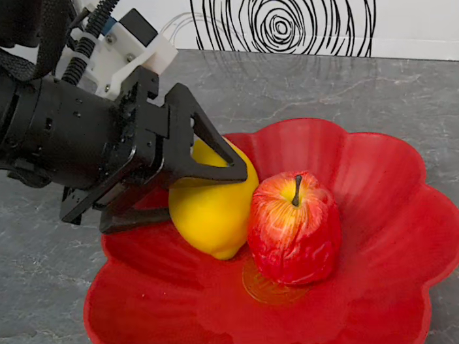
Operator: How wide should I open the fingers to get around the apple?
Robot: The apple: about 6.2 centimeters.
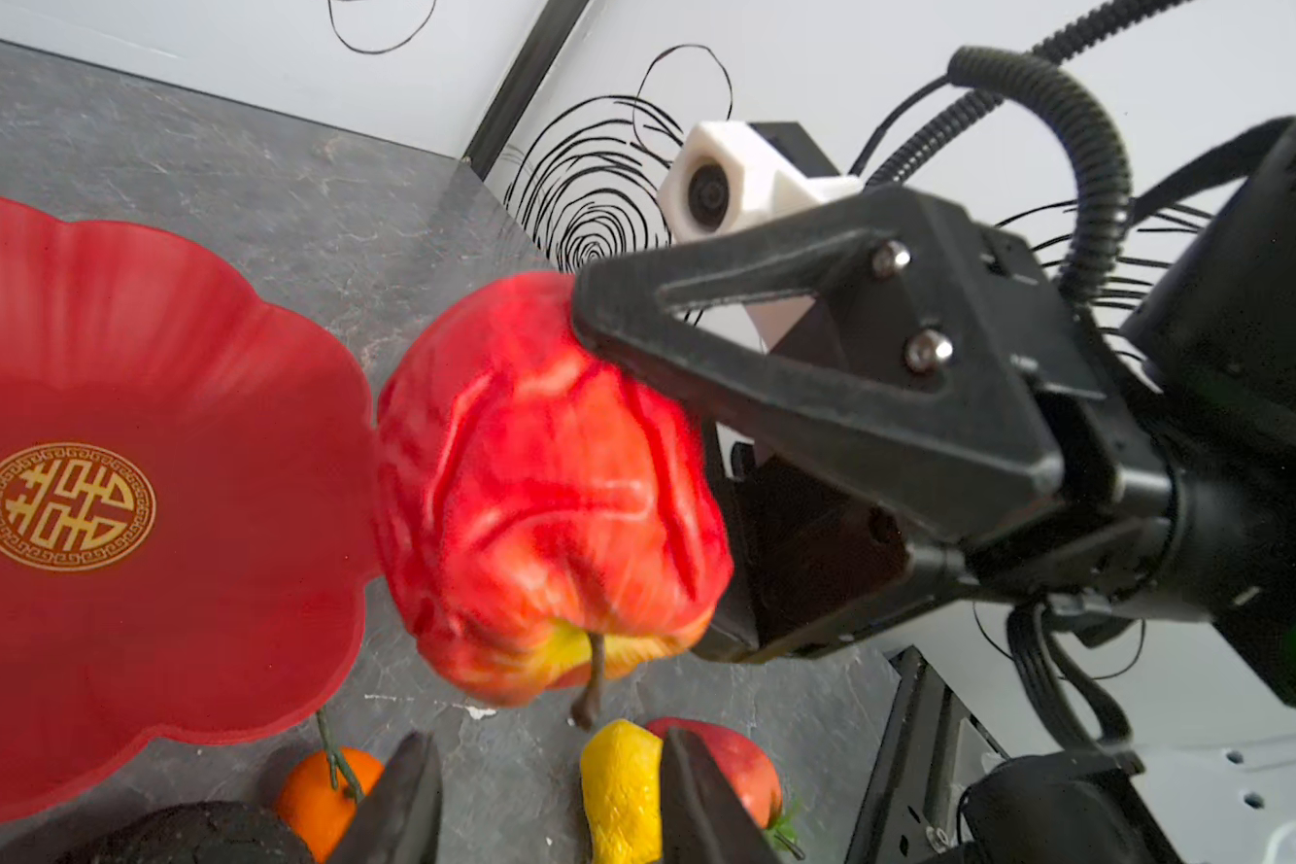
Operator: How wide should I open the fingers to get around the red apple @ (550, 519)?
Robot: The red apple @ (550, 519): about 5.7 centimeters.
